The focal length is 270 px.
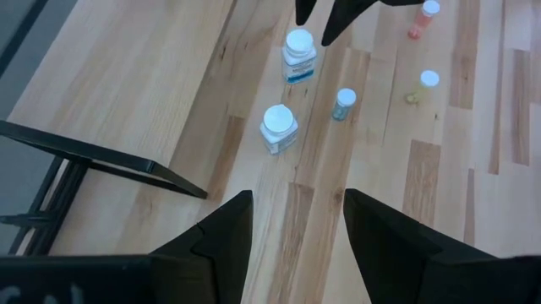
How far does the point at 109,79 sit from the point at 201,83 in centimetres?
10.6

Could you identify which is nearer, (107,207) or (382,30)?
(107,207)

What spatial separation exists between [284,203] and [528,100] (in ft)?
1.441

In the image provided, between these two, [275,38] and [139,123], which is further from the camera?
[275,38]

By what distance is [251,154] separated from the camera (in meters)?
0.438

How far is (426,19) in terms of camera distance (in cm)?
44.4

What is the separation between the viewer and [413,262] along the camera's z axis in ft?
0.204

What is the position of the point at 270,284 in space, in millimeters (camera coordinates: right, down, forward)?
(-4, 181, 383)

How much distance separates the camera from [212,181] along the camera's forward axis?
42.7 centimetres

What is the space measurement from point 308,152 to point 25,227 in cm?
44.1

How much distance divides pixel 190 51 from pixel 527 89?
54.0 centimetres

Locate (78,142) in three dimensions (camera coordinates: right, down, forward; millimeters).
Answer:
(-186, -12, 259)

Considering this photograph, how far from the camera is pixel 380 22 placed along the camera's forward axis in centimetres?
50.4

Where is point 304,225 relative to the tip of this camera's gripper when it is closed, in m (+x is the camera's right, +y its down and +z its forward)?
(0.037, 0.084, 0.294)

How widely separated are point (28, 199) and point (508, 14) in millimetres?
875

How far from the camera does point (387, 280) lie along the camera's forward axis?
7.5 centimetres

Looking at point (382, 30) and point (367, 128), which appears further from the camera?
point (382, 30)

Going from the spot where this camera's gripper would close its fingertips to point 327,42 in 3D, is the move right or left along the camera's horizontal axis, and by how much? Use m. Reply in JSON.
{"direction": "right", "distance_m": 0.051}

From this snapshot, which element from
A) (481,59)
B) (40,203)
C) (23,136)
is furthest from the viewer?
(481,59)

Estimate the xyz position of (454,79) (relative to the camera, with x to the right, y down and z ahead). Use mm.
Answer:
(311, -129, 465)

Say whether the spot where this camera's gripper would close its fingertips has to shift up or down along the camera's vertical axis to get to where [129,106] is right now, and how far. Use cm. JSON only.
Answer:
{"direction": "up", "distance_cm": 7.2}

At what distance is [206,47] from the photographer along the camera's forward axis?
0.320m

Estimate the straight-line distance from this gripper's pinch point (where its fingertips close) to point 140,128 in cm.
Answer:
24.1

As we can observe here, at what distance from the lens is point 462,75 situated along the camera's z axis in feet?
1.530

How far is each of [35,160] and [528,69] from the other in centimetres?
83.2

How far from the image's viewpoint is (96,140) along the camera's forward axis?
11.33 inches

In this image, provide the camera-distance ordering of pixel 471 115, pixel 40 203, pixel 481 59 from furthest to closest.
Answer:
1. pixel 481 59
2. pixel 471 115
3. pixel 40 203
